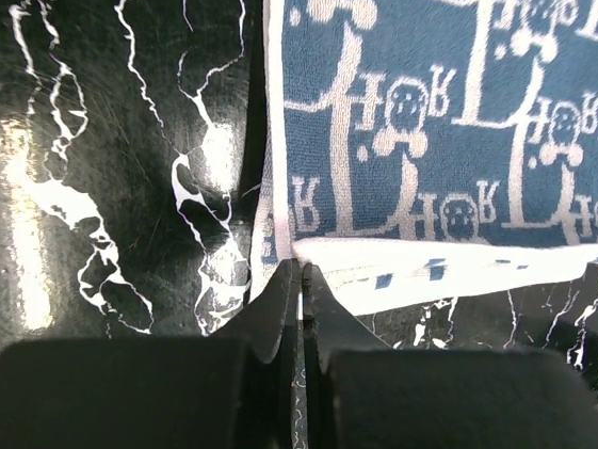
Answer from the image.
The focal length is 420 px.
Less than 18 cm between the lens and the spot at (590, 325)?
no
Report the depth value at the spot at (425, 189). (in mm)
roughly 208 mm
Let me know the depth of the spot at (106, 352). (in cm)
roughly 3.4 cm
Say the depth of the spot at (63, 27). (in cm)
roughly 14.9 cm
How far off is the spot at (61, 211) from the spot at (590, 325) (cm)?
roughly 36.7 cm
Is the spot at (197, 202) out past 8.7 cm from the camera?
yes
